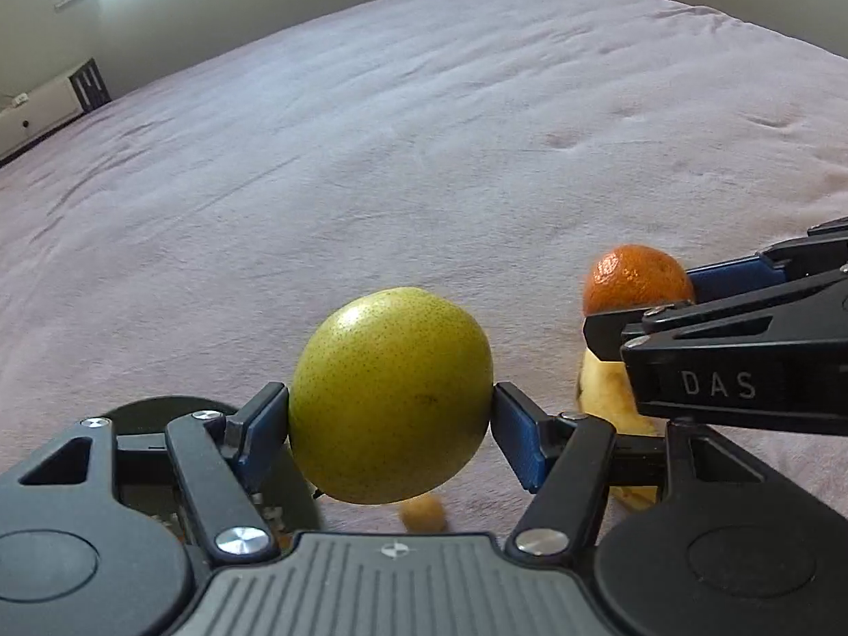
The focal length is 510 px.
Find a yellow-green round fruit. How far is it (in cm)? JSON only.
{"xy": [392, 381], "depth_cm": 12.8}
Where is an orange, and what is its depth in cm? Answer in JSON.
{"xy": [632, 275], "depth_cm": 17.9}
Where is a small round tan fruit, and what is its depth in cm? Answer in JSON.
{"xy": [423, 513], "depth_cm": 24.9}
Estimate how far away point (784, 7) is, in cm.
119.8
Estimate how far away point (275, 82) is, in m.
0.957
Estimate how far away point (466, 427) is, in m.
0.132
